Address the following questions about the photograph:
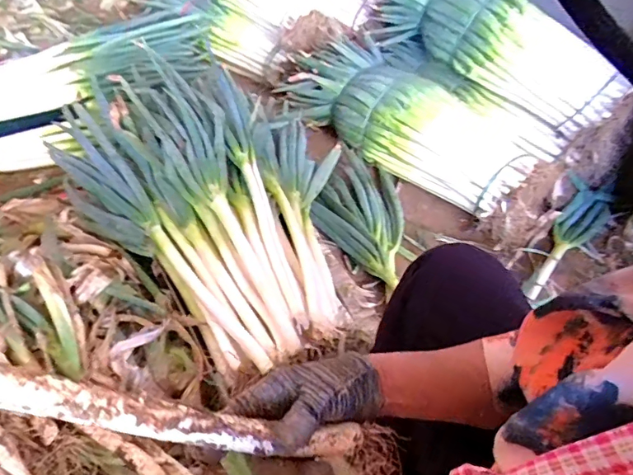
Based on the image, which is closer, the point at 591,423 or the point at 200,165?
the point at 591,423

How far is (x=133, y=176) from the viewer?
3.129 feet

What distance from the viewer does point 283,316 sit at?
77.9 cm

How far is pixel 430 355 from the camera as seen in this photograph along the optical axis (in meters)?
0.430

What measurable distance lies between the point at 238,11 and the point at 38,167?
0.941 m

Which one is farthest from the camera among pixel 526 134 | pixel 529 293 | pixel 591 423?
pixel 526 134

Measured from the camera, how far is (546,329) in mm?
311

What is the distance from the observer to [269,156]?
3.507 feet

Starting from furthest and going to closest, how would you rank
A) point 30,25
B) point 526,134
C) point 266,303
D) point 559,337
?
point 30,25 > point 526,134 > point 266,303 > point 559,337

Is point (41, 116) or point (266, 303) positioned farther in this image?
point (41, 116)

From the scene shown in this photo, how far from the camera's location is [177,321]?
818 millimetres

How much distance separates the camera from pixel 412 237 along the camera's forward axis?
1.215 m

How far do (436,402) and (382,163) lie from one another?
1058mm

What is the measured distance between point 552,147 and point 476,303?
829 mm

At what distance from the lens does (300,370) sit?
38.6cm

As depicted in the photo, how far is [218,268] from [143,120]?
0.398 m

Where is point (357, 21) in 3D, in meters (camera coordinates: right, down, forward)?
(0.151, -0.801, 1.758)

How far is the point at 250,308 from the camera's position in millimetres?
806

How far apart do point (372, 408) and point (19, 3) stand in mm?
2286

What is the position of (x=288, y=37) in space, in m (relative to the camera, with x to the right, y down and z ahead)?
(-0.102, -0.714, 1.696)

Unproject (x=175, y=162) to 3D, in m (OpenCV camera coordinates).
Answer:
(-0.279, -0.149, 0.936)

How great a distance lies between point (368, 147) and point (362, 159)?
0.143 ft

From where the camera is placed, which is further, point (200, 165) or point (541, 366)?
point (200, 165)
